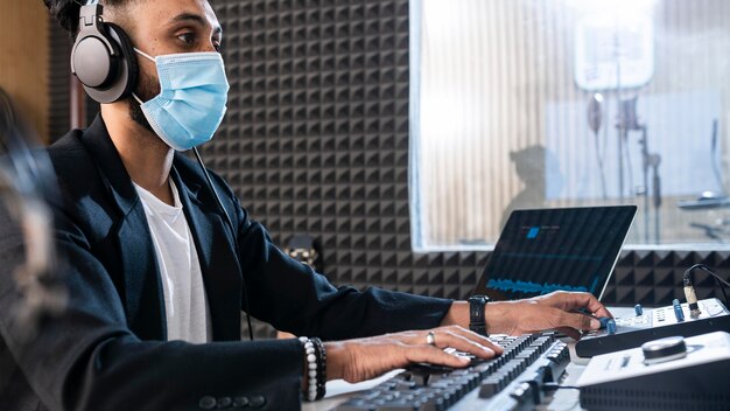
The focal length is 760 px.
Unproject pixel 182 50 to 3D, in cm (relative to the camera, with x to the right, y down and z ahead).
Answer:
(-31, -27, 131)

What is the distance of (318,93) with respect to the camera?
8.70 ft

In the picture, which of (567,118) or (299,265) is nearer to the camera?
(299,265)

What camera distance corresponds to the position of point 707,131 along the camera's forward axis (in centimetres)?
226

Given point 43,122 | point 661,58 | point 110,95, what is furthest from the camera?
point 43,122

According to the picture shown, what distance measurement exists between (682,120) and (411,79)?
85 cm

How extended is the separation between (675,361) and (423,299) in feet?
2.05

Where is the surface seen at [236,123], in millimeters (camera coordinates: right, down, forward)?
(-465, -296, 2756)

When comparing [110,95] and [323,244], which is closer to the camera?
[110,95]

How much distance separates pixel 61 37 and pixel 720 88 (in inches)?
111

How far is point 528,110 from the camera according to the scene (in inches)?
98.0

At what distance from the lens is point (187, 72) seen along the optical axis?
1.31 meters

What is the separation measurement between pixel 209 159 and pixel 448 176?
2.88 feet

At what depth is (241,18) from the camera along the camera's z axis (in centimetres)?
274

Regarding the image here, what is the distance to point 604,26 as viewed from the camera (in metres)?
2.39

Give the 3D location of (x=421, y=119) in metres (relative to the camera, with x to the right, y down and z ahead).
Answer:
(0.19, -0.29, 2.58)

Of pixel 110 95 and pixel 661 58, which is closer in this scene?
pixel 110 95

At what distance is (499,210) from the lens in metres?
2.52

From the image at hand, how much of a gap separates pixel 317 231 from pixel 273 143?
0.36m

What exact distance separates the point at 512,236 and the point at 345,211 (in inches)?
46.8

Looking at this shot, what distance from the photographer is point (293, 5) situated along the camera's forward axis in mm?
2680

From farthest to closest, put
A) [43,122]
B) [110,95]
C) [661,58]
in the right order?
[43,122], [661,58], [110,95]

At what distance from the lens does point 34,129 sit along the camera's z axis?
49cm
